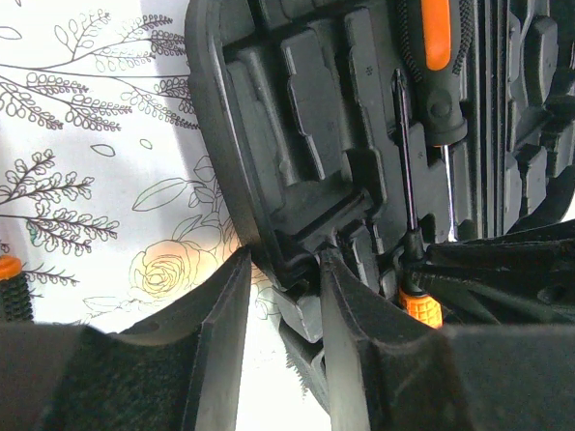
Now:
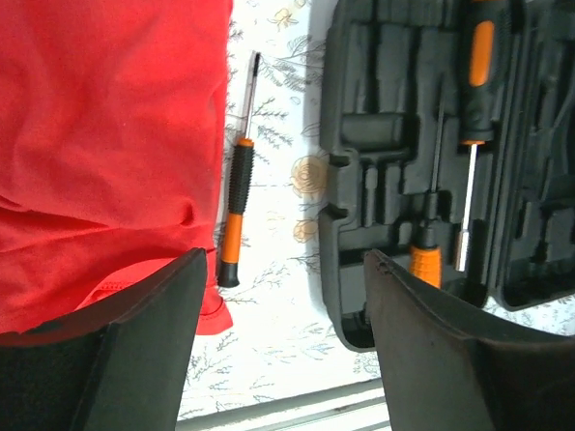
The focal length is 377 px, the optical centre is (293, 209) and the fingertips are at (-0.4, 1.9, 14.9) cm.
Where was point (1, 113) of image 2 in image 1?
out of view
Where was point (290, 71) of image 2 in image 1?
[75, 94]
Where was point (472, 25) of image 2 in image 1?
out of view
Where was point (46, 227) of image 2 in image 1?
out of view
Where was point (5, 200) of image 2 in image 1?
out of view
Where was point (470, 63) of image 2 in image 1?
[423, 41]
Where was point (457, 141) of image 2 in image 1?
[425, 151]
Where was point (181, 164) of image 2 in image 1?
out of view
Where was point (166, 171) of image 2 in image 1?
out of view
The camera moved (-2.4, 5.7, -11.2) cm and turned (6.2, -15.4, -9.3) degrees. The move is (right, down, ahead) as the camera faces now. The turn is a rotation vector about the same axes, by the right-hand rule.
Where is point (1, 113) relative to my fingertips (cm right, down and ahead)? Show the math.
In image 1: out of view, so can't triangulate
Estimated depth ≈ 16.4 cm
Right of the camera ≈ -12.9 cm
Down from the camera ≈ -4.2 cm
Offset = (right, down, depth) − fingertips = (-12.9, -4.2, 16.4) − (-0.4, 1.9, 14.9) = (-12.5, -6.1, 1.5) cm
Between the fingers? no
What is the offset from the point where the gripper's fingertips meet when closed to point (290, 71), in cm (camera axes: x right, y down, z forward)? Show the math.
In image 1: (75, 94)
Lens distortion: small
Corrected for the turn = (75, 94) rotated by (-6.2, 15.4, 9.3) degrees = (213, 125)
Shift in x = 213 − 290 = -77 px
Pixels from centre = 213 − 293 = -80 px
Depth = (focal length × move right − pixels from centre × move ahead) / shift = (377 × (-2.4) − (-80) × (-11.2)) / (-77) = (-904.8 − 896) / (-77) = -1800.8 / (-77) = 23.4 cm
Right of the camera = (x − centre x) × depth / focal length = (290 − 293) × 23.4 / 377 = -0.2 cm
Down from the camera = (y − centre y) × depth / focal length = (71 − 209) × 23.4 / 377 = -8.6 cm
Offset = (right, down, depth) − fingertips = (-0.2, -8.6, 23.4) − (-0.4, 1.9, 14.9) = (0.2, -10.5, 8.5) cm
Between the fingers? no
